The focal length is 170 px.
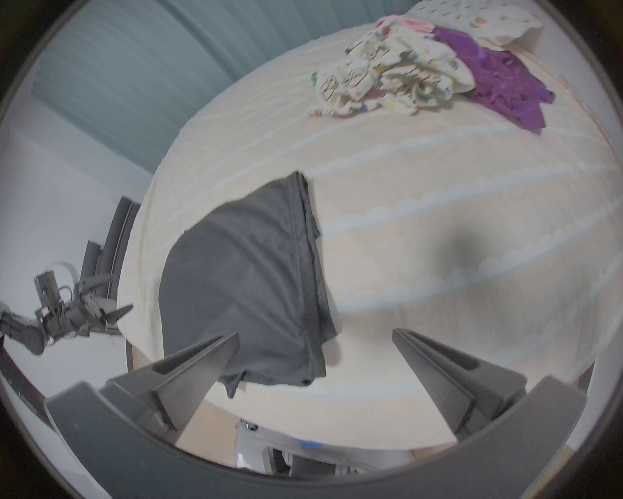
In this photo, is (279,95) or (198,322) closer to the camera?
(198,322)

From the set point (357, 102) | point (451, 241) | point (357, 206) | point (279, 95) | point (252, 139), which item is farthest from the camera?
point (279, 95)

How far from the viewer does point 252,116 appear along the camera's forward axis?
34.9 centimetres

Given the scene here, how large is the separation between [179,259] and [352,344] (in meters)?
0.289

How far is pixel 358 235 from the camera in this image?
0.520 ft

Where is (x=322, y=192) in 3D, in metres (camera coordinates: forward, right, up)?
(0.189, 0.012, 0.067)

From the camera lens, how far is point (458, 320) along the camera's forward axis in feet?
0.335

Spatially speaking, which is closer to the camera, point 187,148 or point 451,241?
point 451,241

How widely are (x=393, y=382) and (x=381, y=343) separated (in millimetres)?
36

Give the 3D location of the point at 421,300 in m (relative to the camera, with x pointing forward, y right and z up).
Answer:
(0.120, 0.090, -0.041)

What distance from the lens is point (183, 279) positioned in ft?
0.746

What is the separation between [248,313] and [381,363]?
13.6 cm

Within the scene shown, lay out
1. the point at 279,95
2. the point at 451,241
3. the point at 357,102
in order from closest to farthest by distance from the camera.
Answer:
the point at 451,241 < the point at 357,102 < the point at 279,95

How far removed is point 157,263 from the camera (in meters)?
0.348

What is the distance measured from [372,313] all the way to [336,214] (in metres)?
0.103

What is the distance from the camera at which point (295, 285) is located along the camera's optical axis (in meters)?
0.159

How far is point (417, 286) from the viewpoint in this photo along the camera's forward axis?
125 millimetres

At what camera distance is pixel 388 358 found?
11.7 cm

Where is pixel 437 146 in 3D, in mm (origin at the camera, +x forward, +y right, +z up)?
(145, 144, 119)

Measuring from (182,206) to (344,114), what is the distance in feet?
1.370

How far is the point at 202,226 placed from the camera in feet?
0.750

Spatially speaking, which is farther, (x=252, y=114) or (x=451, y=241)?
(x=252, y=114)

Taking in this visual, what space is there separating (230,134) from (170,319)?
454mm
